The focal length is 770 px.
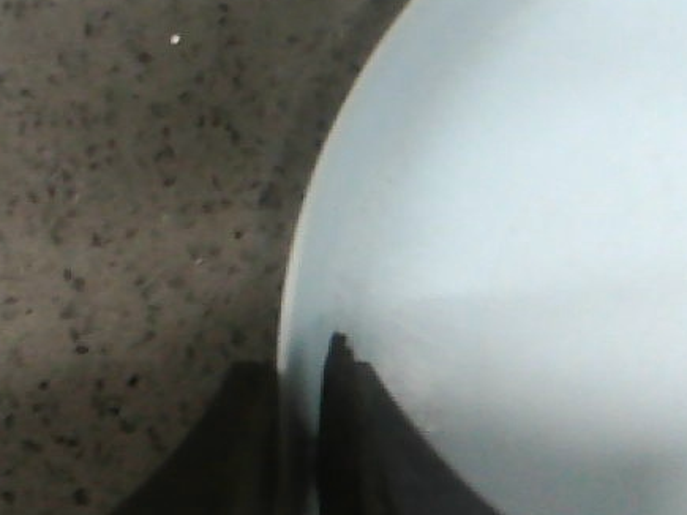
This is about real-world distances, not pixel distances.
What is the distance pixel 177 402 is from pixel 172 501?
47mm

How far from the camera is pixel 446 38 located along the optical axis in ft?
0.440

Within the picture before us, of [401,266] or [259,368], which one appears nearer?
[259,368]

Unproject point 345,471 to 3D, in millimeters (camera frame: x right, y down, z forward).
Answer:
(0, 27, 99)

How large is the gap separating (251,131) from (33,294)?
0.144ft

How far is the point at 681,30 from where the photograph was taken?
0.464 ft

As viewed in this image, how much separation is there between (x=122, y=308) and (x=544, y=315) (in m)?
0.073

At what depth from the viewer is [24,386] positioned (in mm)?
121

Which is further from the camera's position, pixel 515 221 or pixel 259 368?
pixel 515 221

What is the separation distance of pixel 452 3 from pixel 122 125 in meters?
0.060

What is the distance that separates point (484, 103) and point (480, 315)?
0.037 m

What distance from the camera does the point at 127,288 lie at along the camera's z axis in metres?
0.124

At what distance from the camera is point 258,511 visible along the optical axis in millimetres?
90

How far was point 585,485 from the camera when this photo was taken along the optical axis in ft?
0.455

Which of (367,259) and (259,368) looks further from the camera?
(367,259)

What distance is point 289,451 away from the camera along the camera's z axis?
4.97 inches

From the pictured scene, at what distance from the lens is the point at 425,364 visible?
135mm

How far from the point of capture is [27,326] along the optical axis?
0.400 feet

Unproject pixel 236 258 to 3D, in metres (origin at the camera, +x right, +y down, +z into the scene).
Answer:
(-0.018, 0.000, 0.126)

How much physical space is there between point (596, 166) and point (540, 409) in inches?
1.74

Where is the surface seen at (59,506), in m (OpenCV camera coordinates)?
(-0.045, 0.039, 0.121)
